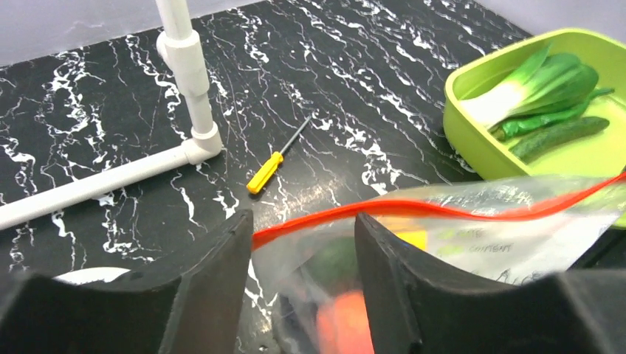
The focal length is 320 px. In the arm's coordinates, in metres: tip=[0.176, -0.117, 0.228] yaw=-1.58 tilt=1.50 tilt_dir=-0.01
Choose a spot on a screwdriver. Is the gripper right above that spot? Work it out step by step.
Screwdriver: at (259, 180)
Where the gripper would land: (295, 318)
Gap right in the image ≈ -0.049 m
Gap up in the image ≈ 0.163 m
Image right, in the arm's axes = (cos(yaw), sin(yaw)) = (cos(-1.58), sin(-1.58)) = (-0.009, -1.000)
Image up, in the arm's axes = (-sin(yaw), cos(yaw)) = (1.000, -0.009)
Move = gap right × image right + gap up × image up = -0.049 × (-0.009, -1.000) + 0.163 × (1.000, -0.009) = (0.163, 0.048) m
New position = tip + move = (0.176, -0.117) + (0.163, 0.048) = (0.339, -0.069) m
Distance to move = √(0.163² + 0.048²) = 0.170 m
Lined up (within 0.02 m)? 0.170 ≥ 0.02, so no
